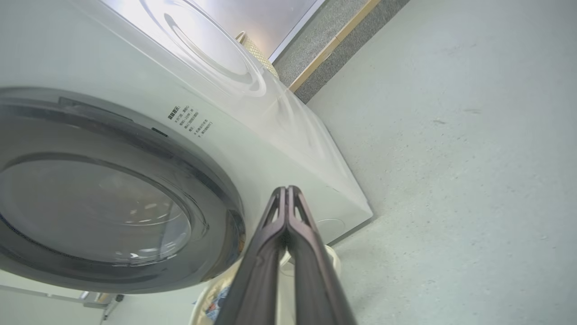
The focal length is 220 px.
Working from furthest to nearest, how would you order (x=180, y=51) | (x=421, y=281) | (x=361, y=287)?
(x=361, y=287) > (x=421, y=281) > (x=180, y=51)

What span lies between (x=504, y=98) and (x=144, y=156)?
0.660m

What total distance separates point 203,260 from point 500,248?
20.45 inches

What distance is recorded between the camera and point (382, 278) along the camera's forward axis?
0.453 meters

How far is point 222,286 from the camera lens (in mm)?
532

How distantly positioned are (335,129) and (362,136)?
12.9cm

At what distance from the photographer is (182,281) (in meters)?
0.475

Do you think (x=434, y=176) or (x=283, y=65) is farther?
(x=283, y=65)

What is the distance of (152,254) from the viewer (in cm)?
47.6

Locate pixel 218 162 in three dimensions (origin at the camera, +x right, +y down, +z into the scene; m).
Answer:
(-0.098, 0.002, 0.320)

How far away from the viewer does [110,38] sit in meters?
0.205

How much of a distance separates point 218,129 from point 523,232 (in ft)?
1.610

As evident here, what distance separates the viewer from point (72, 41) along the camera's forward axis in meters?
0.196

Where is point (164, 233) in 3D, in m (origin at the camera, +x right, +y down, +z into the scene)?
(-0.255, 0.150, 0.461)

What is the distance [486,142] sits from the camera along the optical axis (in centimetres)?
43.2

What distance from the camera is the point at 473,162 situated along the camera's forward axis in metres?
0.435

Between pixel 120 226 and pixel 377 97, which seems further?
pixel 377 97

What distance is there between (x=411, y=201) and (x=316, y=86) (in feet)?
2.118

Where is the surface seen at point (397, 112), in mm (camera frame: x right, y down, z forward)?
(315, -140, 626)

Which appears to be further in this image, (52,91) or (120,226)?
(120,226)

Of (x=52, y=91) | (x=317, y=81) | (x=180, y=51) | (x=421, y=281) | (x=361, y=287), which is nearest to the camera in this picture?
(x=52, y=91)

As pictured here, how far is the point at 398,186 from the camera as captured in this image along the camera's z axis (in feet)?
1.717

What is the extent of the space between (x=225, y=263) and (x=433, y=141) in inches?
20.99
